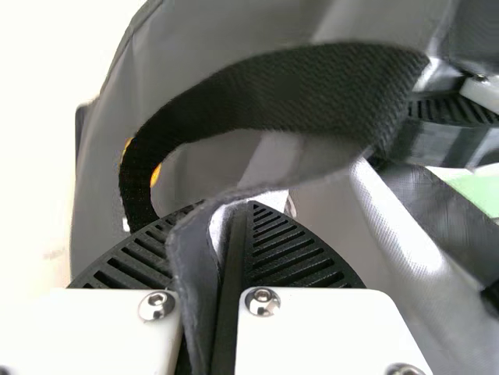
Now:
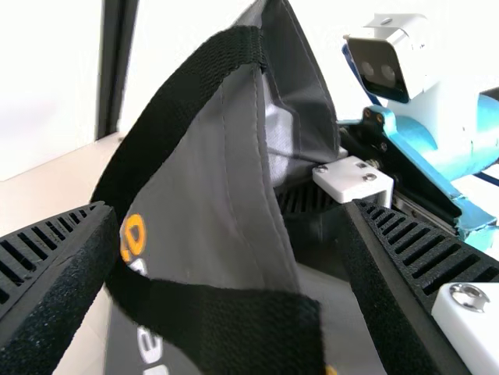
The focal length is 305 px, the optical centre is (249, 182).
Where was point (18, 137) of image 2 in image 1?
out of view
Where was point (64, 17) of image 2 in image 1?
out of view
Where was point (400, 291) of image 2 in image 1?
on the gripper
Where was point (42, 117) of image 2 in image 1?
out of view
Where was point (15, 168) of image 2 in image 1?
out of view
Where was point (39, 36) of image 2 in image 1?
out of view
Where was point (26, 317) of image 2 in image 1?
on the gripper
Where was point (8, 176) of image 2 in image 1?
out of view
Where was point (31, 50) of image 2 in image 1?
out of view
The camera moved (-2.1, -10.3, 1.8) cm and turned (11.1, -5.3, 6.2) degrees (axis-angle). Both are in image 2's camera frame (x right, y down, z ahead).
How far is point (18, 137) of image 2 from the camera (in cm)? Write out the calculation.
Match in image 1: out of view, so can't triangulate
Estimated depth ≈ 35.0 cm
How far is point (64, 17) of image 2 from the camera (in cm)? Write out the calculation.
Match in image 1: out of view, so can't triangulate
Estimated depth ≈ 27.2 cm
